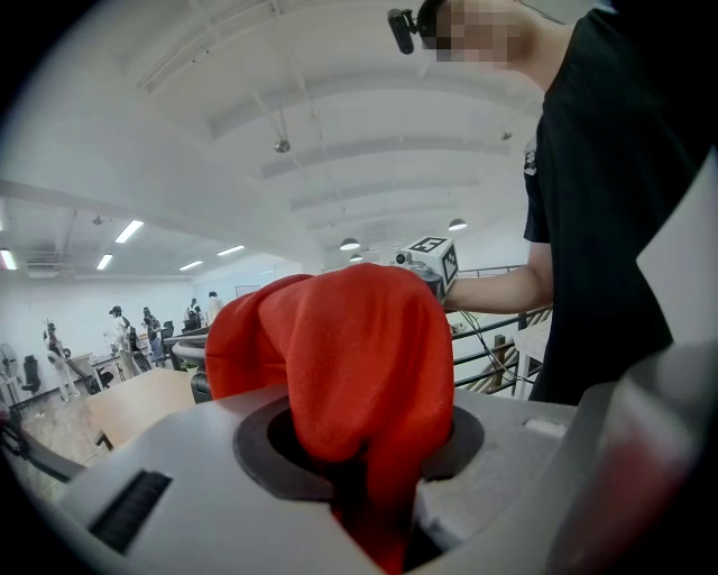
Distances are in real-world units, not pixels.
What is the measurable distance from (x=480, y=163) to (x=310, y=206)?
4.623 m

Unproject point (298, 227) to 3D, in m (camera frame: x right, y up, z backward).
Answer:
(-1.910, 1.936, -5.058)

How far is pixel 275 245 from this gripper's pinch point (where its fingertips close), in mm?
4327

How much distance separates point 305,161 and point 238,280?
5083 mm

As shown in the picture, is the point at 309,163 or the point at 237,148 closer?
the point at 237,148

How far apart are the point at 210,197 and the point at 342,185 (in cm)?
290.5

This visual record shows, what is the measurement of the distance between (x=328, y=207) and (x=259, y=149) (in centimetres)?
238.0

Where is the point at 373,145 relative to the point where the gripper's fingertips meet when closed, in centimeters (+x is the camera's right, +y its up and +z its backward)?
(25.9, 283.1, -261.5)

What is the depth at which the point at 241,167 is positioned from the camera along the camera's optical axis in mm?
2303

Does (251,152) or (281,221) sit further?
(281,221)

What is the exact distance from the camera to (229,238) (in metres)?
2.261

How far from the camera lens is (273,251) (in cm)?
369.9

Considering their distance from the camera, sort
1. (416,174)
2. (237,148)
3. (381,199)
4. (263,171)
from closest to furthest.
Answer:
(237,148) → (263,171) → (416,174) → (381,199)

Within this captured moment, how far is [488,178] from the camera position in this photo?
366.9 cm

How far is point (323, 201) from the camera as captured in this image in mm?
4208

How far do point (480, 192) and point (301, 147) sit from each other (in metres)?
5.326

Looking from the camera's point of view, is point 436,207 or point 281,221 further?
point 436,207

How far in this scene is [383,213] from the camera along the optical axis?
5.229 metres

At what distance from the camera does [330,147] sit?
262.4cm

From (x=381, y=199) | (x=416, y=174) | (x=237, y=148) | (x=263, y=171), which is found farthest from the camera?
(x=381, y=199)

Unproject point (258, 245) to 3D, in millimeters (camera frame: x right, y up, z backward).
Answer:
(-2050, 878, -3121)

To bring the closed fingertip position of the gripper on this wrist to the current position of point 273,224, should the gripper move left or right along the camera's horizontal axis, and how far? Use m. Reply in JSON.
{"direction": "left", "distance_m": 2.049}

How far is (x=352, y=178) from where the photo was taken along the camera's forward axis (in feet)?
11.722

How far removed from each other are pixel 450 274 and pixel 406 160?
417.9cm

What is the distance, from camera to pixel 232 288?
5629mm

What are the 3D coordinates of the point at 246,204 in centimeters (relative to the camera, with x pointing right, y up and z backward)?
(-210.2, 155.6, -264.2)
